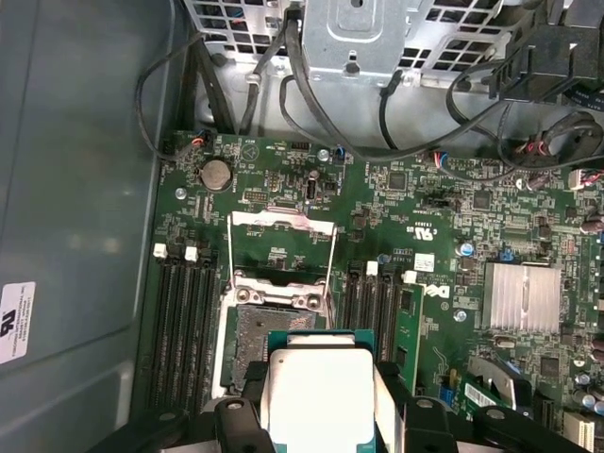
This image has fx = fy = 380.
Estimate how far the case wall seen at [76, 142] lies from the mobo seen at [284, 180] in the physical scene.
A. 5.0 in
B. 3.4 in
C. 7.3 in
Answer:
A. 5.0 in
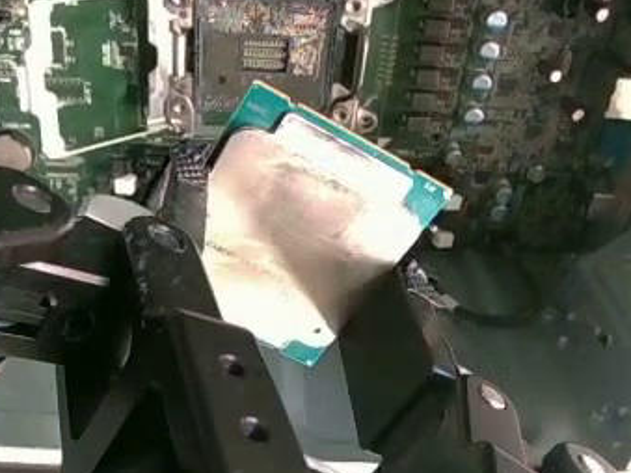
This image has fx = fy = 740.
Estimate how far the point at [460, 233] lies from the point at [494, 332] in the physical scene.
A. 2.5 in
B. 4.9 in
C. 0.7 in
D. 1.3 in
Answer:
A. 2.5 in
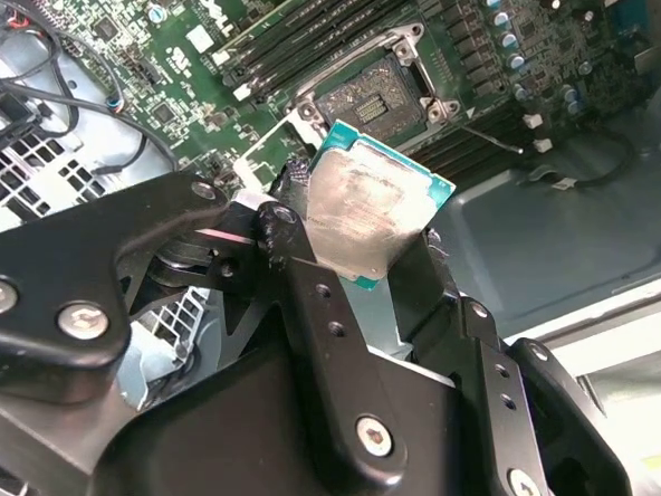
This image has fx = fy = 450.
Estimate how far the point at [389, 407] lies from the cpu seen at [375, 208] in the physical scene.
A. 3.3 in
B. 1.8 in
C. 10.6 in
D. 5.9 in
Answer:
A. 3.3 in
